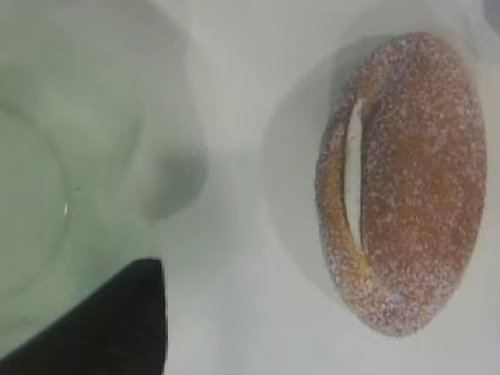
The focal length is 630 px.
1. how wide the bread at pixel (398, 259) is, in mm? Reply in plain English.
Edge to edge, the bread at pixel (398, 259) spans 58 millimetres.
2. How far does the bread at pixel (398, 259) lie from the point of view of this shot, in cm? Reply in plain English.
The bread at pixel (398, 259) has a depth from the camera of 21.5 centimetres.
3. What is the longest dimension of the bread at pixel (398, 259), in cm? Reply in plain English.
At its longest, the bread at pixel (398, 259) measures roughly 11.1 centimetres.
